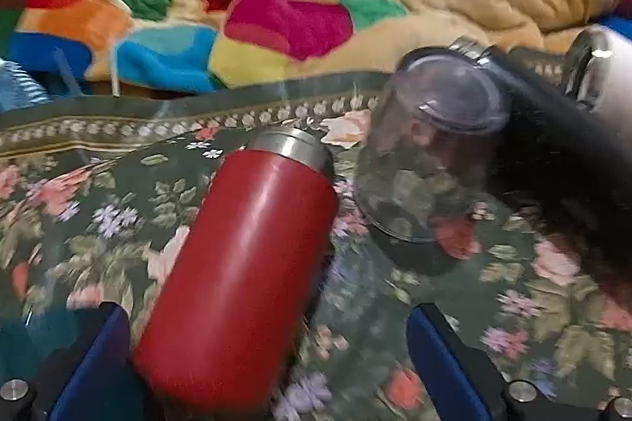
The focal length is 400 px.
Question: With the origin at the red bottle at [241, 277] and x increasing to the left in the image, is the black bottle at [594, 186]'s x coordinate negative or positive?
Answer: negative

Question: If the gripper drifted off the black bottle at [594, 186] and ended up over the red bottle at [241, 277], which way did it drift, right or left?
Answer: left

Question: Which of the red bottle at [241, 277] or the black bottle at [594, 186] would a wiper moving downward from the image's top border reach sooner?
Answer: the black bottle

